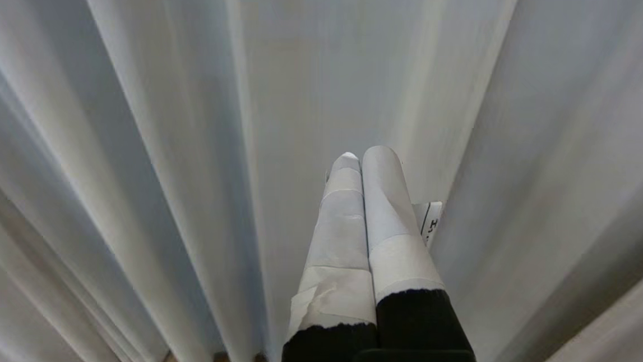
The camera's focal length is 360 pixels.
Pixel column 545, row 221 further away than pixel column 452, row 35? yes
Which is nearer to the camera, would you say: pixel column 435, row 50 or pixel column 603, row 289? pixel column 435, row 50
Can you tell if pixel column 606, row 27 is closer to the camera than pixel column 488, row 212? yes
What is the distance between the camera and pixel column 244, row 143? 46.0 cm
